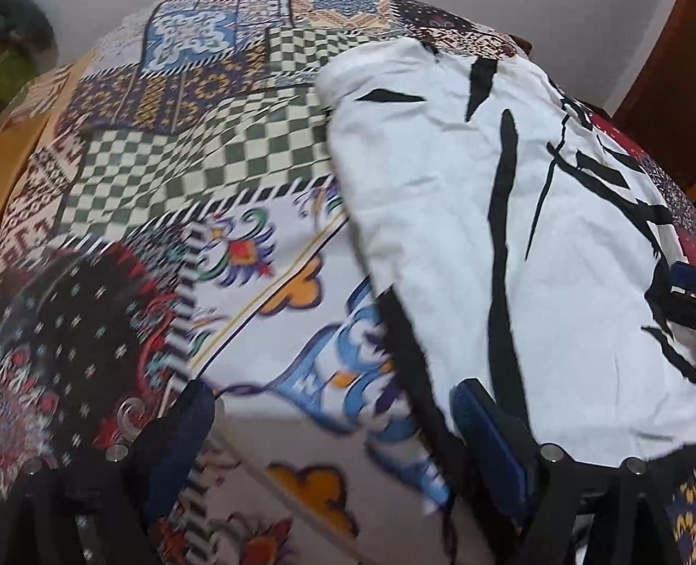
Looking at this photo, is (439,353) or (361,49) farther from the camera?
(361,49)

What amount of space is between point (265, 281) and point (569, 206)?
16.4 centimetres

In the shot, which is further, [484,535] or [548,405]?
[548,405]

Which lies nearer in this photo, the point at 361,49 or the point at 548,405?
the point at 548,405

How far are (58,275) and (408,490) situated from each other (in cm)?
22.6

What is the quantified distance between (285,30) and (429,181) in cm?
34.4

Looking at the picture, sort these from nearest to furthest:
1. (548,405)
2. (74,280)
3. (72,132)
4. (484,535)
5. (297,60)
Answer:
(484,535) → (548,405) → (74,280) → (72,132) → (297,60)

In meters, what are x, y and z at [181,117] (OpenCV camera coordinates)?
(-0.182, -0.187, 0.307)

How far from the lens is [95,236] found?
0.576 ft

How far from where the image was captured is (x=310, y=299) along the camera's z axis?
148 mm

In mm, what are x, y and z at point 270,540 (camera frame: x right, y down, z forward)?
(-28, 95, 94)

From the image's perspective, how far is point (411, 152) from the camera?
0.490 feet

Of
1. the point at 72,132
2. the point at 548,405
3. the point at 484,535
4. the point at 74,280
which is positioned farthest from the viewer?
the point at 72,132

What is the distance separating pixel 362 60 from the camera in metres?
0.157

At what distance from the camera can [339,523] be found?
0.096 m

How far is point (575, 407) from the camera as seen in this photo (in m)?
0.109

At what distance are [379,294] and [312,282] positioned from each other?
0.106 feet

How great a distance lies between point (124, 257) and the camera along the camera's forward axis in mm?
162

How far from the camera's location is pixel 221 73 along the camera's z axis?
325 mm

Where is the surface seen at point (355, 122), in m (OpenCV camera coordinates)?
(0.005, -0.082, 0.157)

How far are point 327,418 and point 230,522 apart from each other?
0.059m

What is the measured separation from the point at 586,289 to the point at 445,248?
0.267 ft

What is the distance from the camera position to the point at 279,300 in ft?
0.484
